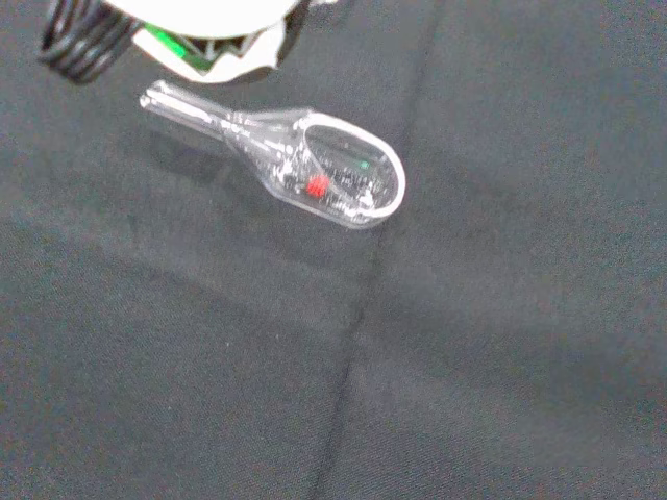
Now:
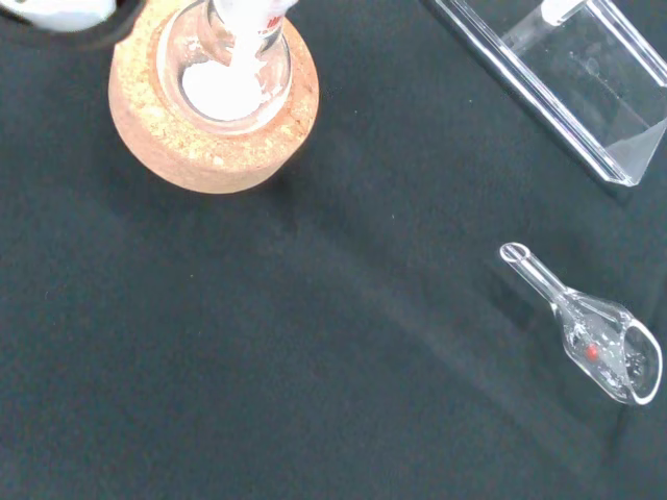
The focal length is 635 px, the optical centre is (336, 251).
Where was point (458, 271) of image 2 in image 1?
[98, 141]
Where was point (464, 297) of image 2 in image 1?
[111, 167]
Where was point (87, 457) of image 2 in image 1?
out of view
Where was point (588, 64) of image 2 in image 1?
out of view
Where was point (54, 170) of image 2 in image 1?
out of view
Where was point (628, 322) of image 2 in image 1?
[307, 119]
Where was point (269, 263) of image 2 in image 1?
out of view
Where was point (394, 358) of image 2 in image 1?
[5, 253]
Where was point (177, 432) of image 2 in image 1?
out of view
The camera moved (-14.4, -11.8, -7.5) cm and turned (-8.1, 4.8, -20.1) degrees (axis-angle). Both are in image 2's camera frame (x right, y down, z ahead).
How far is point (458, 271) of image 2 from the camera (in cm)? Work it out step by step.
Match in image 1: (98, 141)
Lens distortion: small
Corrected for the turn = (98, 141) rotated by (8.1, -4.8, 20.1) degrees = (97, -50)
Shift in x = 97 - 458 = -361 px
Pixels from centre = 97 - 336 = -239 px
Depth = (focal length × move right - pixels from centre × move ahead) / shift = (635 × (-14.4) - (-239) × (-7.5)) / (-361) = (-9144 - 1792.5) / (-361) = -10936.5 / (-361) = 30.3 cm
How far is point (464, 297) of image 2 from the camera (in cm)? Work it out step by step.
Match in image 1: (111, 167)
Lens distortion: small
Corrected for the turn = (111, 167) rotated by (8.1, -4.8, 20.1) degrees = (103, -18)
Shift in x = 103 - 464 = -361 px
Pixels from centre = 103 - 336 = -233 px
Depth = (focal length × move right - pixels from centre × move ahead) / shift = (635 × (-14.4) - (-233) × (-7.5)) / (-361) = (-9144 - 1747.5) / (-361) = -10891.5 / (-361) = 30.2 cm
